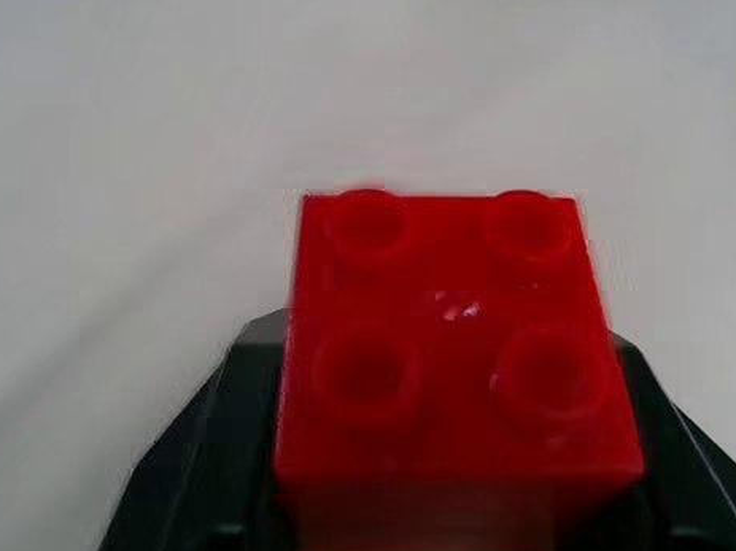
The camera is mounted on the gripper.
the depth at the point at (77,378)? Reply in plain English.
From the viewpoint of this photo, the point at (77,378) is 103 millimeters away.
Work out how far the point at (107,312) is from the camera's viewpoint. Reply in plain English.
Along the camera's viewing axis, the point at (107,312) is 110 millimeters out.
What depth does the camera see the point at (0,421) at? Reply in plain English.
In this image, the depth of the point at (0,421) is roughly 99 millimeters.
